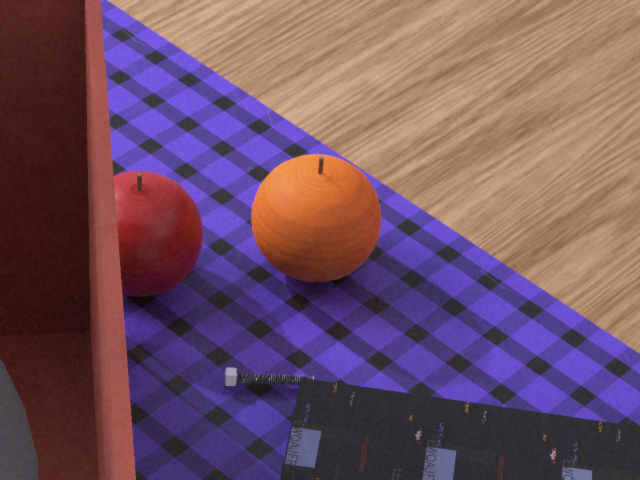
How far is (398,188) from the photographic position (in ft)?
7.64

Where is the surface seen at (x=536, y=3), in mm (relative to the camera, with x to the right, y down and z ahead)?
(275, -300, 2608)

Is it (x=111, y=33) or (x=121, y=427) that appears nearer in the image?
(x=121, y=427)

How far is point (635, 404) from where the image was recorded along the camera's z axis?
40.78 inches

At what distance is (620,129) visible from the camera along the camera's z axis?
2432 millimetres

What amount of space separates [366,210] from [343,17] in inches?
60.15

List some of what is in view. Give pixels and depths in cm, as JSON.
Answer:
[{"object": "bolt", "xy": [259, 379], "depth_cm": 102.3}]

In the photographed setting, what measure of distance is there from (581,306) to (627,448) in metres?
1.22

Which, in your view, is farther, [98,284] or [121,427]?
[98,284]

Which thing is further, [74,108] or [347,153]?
[347,153]

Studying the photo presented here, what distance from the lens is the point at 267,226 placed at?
3.459ft

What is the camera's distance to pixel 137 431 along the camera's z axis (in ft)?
3.29

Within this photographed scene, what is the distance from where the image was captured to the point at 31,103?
940 millimetres

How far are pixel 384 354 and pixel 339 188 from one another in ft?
0.29

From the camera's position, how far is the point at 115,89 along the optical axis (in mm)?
1195

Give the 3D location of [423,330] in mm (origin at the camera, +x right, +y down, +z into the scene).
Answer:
(54, 47, 1065)

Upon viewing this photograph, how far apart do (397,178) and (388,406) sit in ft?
4.42

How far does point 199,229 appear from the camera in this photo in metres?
1.05
